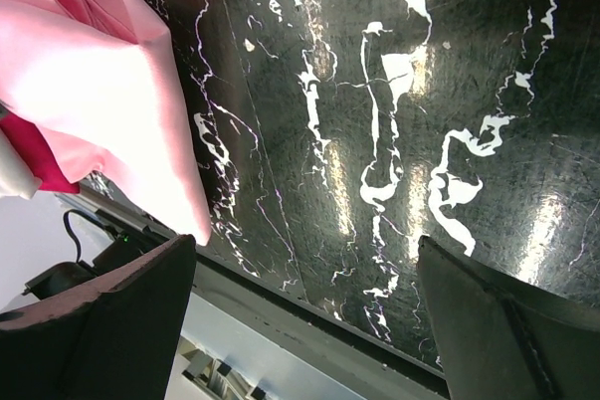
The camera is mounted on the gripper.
> How far is the pink cloth at (80, 59) laterally from where the fingertips are?
(A) 121 mm right
(B) 121 mm left
B
> Tell me how far into the scene the pink cloth at (80, 59) sits, measured from the camera.
(A) 209 mm
(B) 100 mm
A
